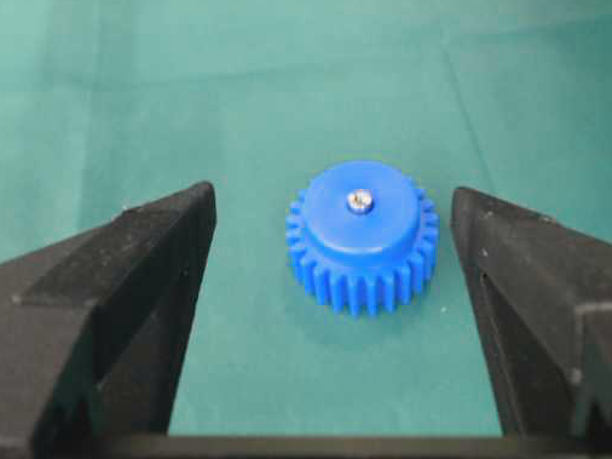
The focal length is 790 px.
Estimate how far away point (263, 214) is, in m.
0.451
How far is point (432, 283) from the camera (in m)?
0.416
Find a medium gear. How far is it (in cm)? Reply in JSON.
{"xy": [363, 224], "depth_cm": 39.0}
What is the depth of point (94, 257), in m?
0.107
